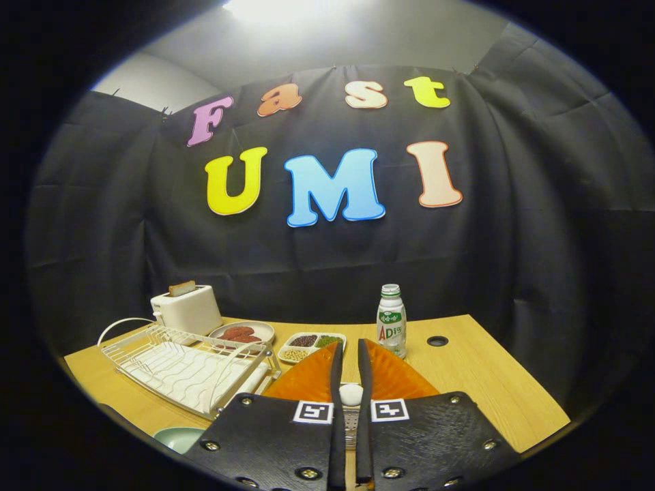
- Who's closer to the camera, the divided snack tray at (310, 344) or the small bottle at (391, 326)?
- the small bottle
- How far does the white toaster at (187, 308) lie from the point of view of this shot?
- approximately 52.0 cm
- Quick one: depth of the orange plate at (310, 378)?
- approximately 9.0 cm
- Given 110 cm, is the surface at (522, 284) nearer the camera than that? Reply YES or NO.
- YES
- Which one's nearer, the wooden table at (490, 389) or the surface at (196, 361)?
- the wooden table at (490, 389)
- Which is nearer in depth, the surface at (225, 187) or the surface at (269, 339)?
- the surface at (269, 339)
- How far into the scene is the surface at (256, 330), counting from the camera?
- approximately 60.9 cm
